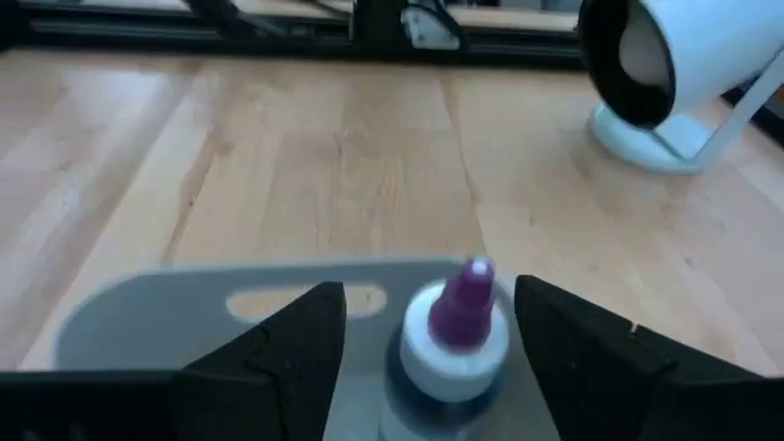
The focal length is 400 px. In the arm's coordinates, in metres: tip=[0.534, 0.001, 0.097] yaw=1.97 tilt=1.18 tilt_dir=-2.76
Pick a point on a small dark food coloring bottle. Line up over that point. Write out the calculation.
Small dark food coloring bottle: at (456, 331)
Spot straight below the gripper: (428, 311)
Offset right in the picture ≈ 0.006 m
Offset up in the picture ≈ -0.009 m
Picture right, in the arm's axes = (cos(yaw), sin(yaw)) = (cos(1.97), sin(1.97)) = (-0.389, 0.921)
Picture up, in the arm's axes = (-sin(yaw), cos(yaw)) = (-0.921, -0.389)
Move = offset right · picture right + offset up · picture up = 0.006 · (-0.389, 0.921) + (-0.009) · (-0.921, -0.389) = (0.006, 0.009) m
New position = tip + move = (0.534, 0.001) + (0.006, 0.009) = (0.540, 0.010) m
Length of the move = √(0.006² + 0.009²) = 0.011 m
Lined up to begin with (within 0.02 m)? 0.011 < 0.02, so yes
